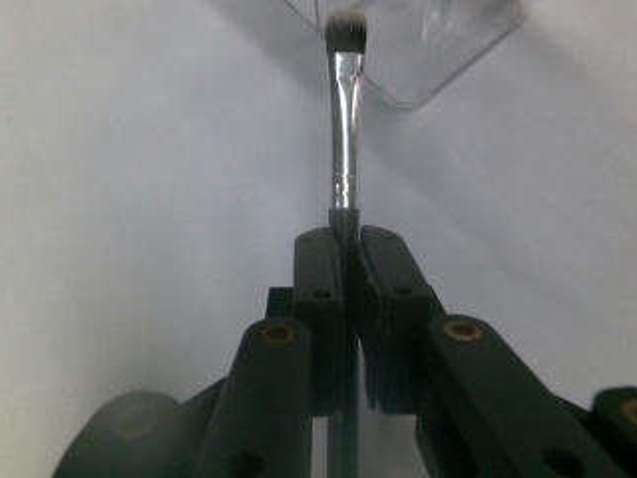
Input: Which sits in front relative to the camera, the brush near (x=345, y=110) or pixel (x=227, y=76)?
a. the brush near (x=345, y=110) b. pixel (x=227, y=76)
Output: a. the brush near (x=345, y=110)
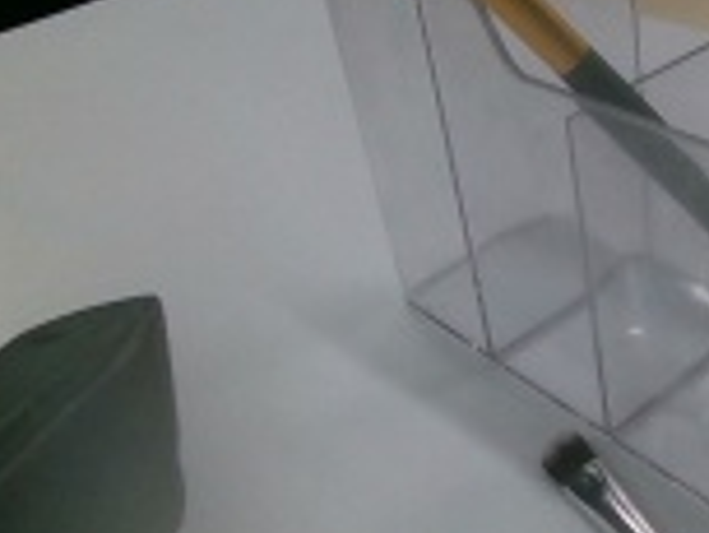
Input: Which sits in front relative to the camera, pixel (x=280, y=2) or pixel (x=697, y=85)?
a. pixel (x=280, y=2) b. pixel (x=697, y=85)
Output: b. pixel (x=697, y=85)
